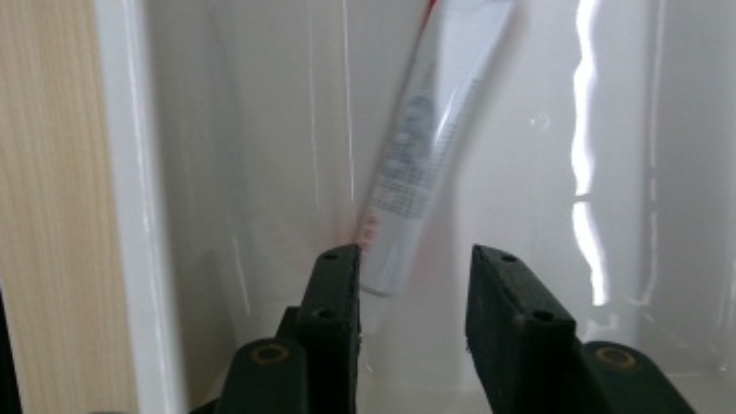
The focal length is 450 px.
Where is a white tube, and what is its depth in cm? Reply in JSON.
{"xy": [466, 23], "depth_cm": 17.2}
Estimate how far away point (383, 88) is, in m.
0.180
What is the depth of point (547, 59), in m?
0.174
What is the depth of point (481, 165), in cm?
18.2
